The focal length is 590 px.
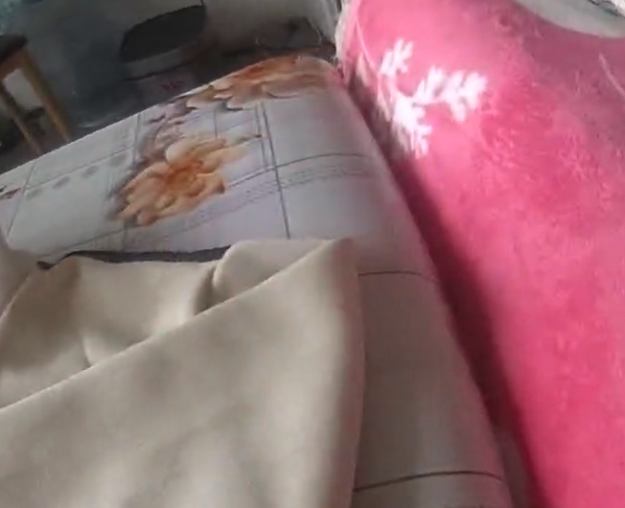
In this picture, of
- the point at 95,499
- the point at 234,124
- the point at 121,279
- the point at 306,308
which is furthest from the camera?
the point at 234,124

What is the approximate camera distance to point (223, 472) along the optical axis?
18.5 cm

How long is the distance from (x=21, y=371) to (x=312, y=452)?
6.89 inches

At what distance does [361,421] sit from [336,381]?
0.018 meters

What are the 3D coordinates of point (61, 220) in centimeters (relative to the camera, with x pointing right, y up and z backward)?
(-16.5, 2.7, -37.0)

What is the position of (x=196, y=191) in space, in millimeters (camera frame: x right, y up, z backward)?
(-67, 38, -344)

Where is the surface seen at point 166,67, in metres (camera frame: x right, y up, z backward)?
(-0.316, 0.452, -1.323)

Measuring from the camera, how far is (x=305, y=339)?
217 mm

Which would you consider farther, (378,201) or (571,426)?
(378,201)

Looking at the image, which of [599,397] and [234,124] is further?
[234,124]

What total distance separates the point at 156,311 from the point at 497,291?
0.158 metres

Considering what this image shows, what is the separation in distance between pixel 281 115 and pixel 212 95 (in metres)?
0.078

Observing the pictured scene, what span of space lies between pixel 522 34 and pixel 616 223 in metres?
0.143

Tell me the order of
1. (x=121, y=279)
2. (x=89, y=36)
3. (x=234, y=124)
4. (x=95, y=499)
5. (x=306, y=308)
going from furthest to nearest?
1. (x=89, y=36)
2. (x=234, y=124)
3. (x=121, y=279)
4. (x=306, y=308)
5. (x=95, y=499)

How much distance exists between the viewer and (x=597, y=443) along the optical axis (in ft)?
0.603

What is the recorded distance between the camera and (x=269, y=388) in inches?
8.10

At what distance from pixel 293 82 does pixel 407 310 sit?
0.221 meters

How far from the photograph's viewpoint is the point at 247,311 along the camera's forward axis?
235mm

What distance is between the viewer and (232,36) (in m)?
1.654

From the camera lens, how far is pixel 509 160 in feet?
0.879

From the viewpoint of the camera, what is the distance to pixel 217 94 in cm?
42.3

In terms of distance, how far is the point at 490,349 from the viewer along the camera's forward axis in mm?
245

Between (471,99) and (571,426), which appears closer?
(571,426)
